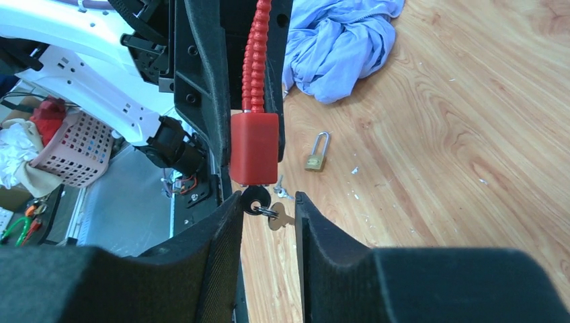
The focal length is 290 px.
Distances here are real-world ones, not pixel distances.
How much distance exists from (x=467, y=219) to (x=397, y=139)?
14.3 centimetres

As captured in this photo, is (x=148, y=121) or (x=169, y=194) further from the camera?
(x=169, y=194)

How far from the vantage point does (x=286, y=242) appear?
17.20 inches

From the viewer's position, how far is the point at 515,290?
0.031 m

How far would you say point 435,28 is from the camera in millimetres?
481

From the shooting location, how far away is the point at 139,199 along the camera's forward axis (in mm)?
734

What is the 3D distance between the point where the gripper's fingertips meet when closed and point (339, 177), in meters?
0.308

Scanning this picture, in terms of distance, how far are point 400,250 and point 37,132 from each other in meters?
1.047

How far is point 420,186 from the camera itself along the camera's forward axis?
1.209 feet

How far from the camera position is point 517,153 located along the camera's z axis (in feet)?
1.070

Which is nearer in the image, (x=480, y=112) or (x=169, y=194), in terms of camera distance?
(x=480, y=112)

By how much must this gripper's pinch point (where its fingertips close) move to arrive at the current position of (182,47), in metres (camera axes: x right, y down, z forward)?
(-0.054, -0.087, 0.024)

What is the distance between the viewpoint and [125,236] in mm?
687

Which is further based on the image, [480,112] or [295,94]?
[295,94]

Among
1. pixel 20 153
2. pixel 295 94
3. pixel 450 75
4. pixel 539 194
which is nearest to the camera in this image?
pixel 539 194

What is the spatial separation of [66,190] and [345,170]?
114.8 cm

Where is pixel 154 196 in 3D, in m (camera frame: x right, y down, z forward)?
(-0.309, 0.090, 0.700)

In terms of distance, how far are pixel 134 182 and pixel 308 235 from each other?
2.694 feet

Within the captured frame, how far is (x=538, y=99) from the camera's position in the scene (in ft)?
1.122

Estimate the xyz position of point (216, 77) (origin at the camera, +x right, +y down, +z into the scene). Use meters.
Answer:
(-0.032, -0.041, 0.142)

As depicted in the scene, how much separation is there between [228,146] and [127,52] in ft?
0.744

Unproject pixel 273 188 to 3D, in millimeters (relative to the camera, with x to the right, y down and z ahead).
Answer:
(-16, 50, 499)

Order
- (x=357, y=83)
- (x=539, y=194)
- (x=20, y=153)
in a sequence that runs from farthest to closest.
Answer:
(x=20, y=153), (x=357, y=83), (x=539, y=194)

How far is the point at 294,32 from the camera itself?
594mm

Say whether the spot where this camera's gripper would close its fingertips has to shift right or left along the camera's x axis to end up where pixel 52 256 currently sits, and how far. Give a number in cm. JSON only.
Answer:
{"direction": "left", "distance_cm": 2.1}

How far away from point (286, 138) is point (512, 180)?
0.343 metres

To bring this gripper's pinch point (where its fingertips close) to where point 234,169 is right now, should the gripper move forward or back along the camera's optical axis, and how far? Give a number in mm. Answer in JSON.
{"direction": "back", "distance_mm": 18}
